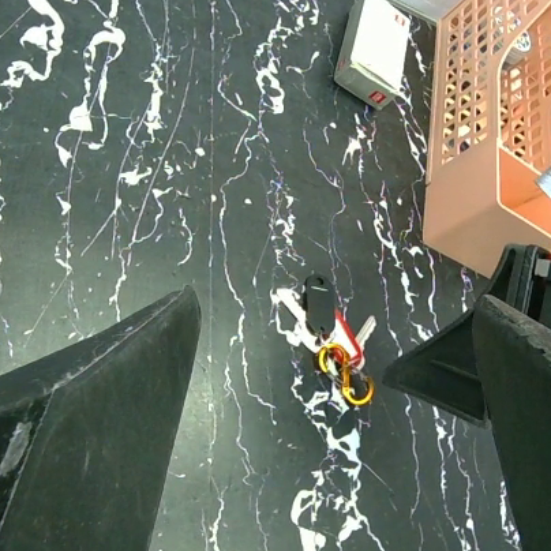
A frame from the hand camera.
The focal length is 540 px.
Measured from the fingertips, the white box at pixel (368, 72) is 15 in away.
